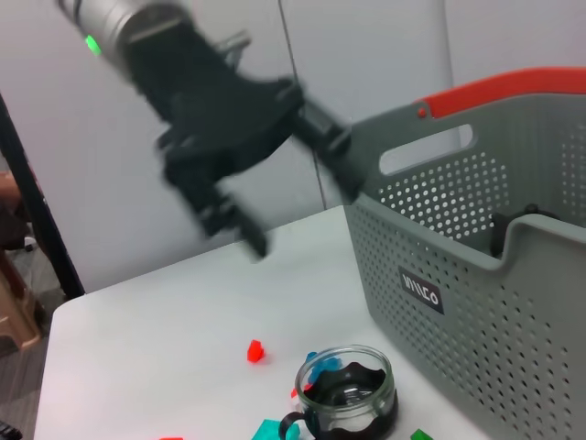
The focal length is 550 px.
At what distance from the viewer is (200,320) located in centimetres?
65.4

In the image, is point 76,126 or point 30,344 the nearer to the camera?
point 76,126

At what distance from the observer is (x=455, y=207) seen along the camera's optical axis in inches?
23.99

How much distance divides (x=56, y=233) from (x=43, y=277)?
185.8 centimetres

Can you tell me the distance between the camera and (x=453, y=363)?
15.74 inches

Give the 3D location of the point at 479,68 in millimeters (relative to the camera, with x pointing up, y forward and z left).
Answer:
(223, 805, -261)

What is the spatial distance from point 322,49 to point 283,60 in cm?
6.1

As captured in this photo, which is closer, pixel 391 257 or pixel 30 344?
pixel 391 257

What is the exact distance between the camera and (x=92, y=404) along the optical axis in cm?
55.2

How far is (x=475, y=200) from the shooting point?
2.013ft

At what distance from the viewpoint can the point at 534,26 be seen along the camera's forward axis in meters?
0.684

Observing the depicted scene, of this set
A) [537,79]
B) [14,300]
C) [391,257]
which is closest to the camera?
[391,257]

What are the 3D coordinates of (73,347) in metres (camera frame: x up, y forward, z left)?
(-0.148, 0.665, 0.267)

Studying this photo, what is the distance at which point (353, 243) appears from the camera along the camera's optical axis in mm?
525

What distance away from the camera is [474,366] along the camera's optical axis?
376mm

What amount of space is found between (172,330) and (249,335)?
0.347 ft

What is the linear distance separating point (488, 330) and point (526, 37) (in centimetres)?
49.0

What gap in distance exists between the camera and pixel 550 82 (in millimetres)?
558

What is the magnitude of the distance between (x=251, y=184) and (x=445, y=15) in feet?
1.262

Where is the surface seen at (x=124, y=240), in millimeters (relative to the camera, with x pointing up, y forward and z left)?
(-25, 825, 258)

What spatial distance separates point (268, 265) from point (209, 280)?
8.2 centimetres

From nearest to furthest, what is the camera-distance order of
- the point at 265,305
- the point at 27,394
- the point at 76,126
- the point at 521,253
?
the point at 521,253, the point at 265,305, the point at 76,126, the point at 27,394

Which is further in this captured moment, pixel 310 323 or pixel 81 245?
pixel 81 245
